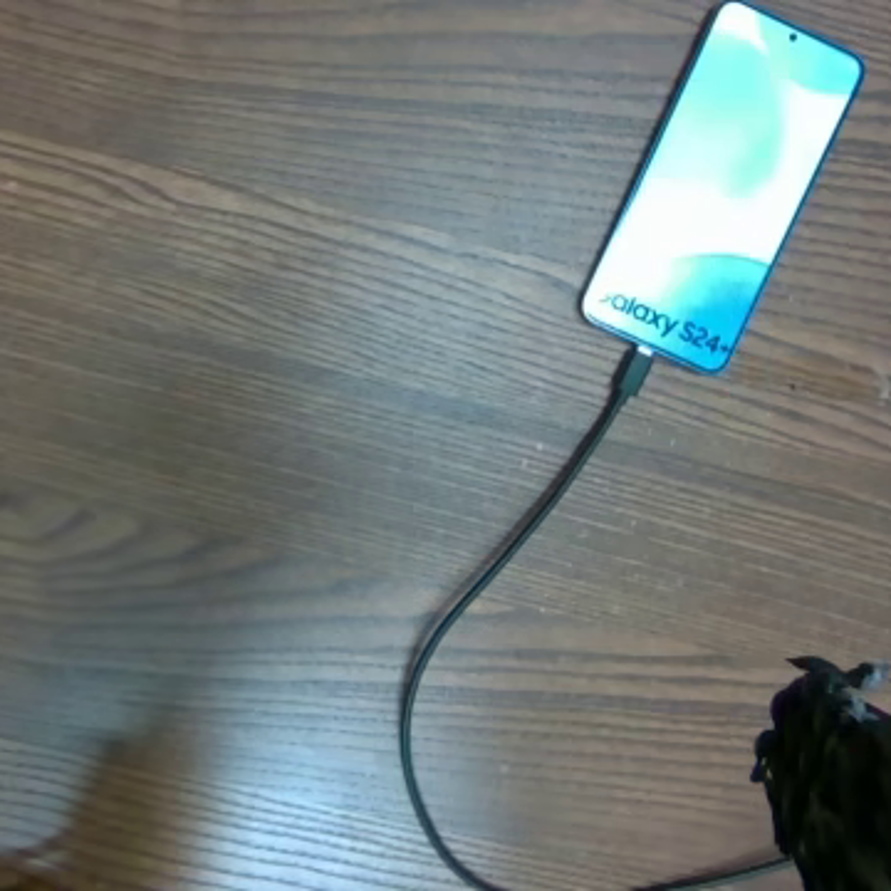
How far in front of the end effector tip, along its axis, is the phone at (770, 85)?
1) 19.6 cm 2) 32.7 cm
2
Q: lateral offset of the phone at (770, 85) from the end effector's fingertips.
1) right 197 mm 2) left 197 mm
1
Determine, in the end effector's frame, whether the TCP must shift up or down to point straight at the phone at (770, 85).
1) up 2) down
1
